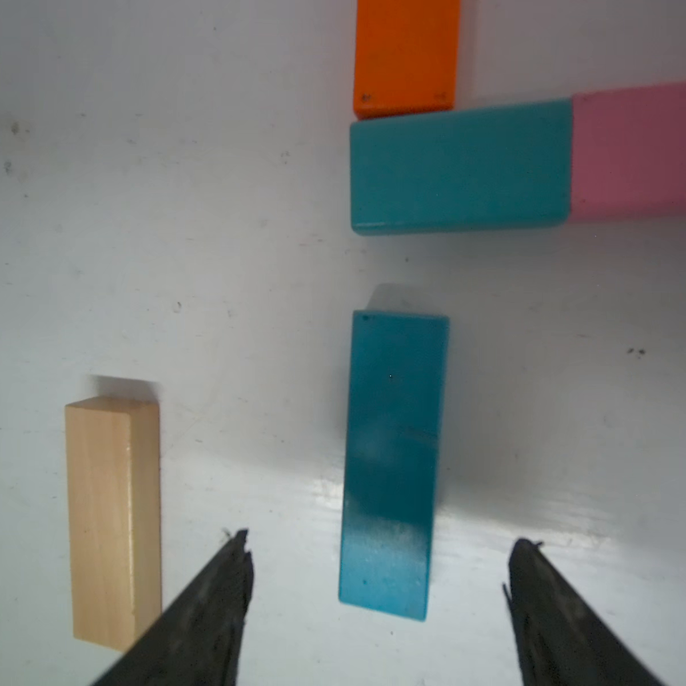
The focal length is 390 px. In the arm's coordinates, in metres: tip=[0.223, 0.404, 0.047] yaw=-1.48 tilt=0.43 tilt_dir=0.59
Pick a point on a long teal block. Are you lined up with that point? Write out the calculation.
Long teal block: at (389, 445)
Spot straight below the gripper: (402, 511)
Offset right in the image ≈ -0.004 m
Offset up in the image ≈ 0.018 m
Image right, in the arm's axes = (cos(yaw), sin(yaw)) = (cos(-1.48), sin(-1.48)) = (0.091, -0.996)
Image up, in the arm's axes = (-sin(yaw), cos(yaw)) = (0.996, 0.091)
Move = offset right · image right + offset up · image up = -0.004 · (0.091, -0.996) + 0.018 · (0.996, 0.091) = (0.018, 0.006) m
Target = tip + move = (0.223, 0.404) + (0.018, 0.006) = (0.241, 0.410) m
Distance to move = √(0.018² + 0.006²) = 0.019 m
Lined up (within 0.02 m)? 0.019 < 0.02, so yes
